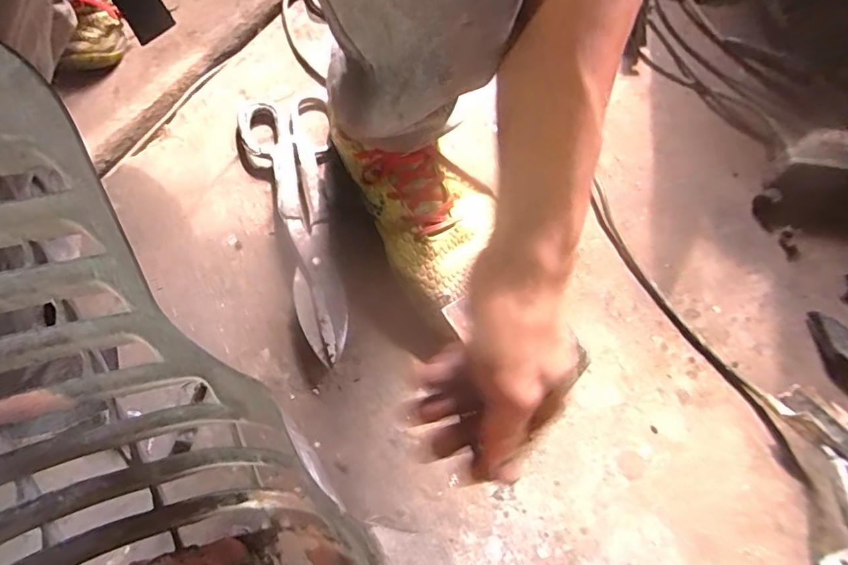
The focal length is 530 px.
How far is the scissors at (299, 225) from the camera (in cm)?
49.6
